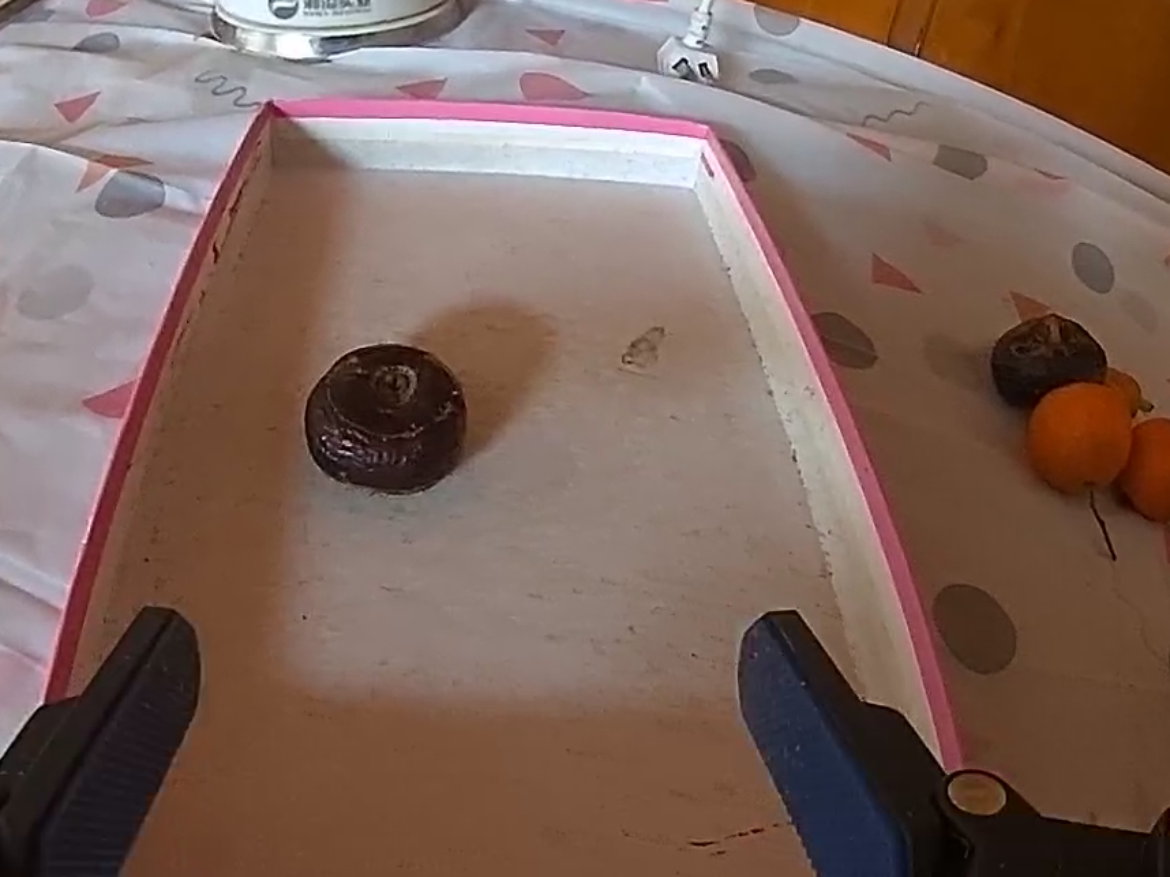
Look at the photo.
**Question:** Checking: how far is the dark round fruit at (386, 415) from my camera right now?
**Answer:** 20.9cm or so.

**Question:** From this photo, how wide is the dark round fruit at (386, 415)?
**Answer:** Approximately 4.1cm.

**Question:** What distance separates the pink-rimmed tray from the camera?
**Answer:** Around 17.4cm.

